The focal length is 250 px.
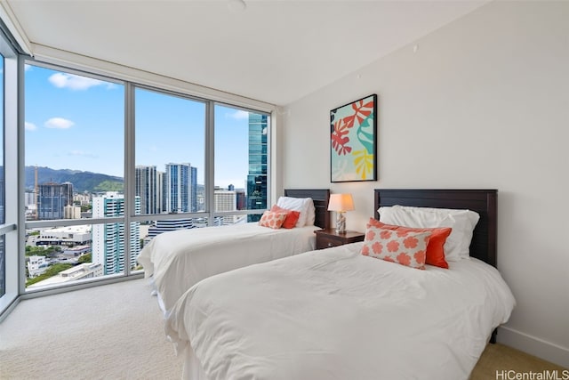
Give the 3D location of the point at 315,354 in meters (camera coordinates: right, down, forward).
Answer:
(0.11, 0.57, 0.86)

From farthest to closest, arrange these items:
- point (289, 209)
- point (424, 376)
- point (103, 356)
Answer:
point (289, 209), point (103, 356), point (424, 376)

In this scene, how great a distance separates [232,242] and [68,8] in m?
2.56

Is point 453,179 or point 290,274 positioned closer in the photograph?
point 290,274

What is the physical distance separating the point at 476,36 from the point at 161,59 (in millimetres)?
3272

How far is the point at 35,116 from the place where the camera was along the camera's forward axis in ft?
9.58

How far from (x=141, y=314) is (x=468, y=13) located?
413 cm

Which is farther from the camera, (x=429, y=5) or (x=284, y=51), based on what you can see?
(x=284, y=51)

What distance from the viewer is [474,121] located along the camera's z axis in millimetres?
2168

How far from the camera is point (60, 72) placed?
9.97 feet

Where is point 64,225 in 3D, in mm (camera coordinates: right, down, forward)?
(-2671, 432, 3018)

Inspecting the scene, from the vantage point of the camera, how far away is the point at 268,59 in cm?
299

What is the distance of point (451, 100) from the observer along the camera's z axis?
2318 mm

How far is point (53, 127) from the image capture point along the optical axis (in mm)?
3035

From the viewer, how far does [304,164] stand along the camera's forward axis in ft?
13.7

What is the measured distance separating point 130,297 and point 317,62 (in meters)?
3.56

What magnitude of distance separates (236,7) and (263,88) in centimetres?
175

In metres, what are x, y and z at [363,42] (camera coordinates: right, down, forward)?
(0.83, -1.55, 2.62)

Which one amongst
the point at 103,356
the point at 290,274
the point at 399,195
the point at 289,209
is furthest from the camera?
the point at 289,209

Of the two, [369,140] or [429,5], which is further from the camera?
[369,140]

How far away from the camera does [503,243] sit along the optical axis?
2.00m

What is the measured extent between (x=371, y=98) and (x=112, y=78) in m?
3.36

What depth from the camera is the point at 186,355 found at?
1.47m
